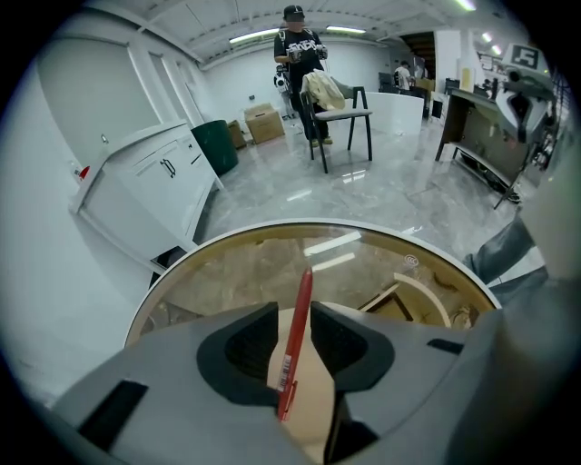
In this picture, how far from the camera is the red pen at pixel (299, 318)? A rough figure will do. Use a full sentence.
Looking through the camera, the red pen at pixel (299, 318) is about 10 centimeters away.
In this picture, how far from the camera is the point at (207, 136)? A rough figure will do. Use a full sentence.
Looking through the camera, the point at (207, 136) is about 117 centimeters away.
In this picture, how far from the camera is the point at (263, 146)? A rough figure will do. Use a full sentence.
Looking through the camera, the point at (263, 146) is about 201 centimeters away.
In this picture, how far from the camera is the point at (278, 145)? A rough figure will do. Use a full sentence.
Looking through the camera, the point at (278, 145) is about 184 centimeters away.
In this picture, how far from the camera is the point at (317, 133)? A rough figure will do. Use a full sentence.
Looking through the camera, the point at (317, 133) is about 87 centimeters away.
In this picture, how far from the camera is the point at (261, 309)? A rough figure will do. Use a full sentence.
Looking through the camera, the point at (261, 309) is about 8 centimeters away.
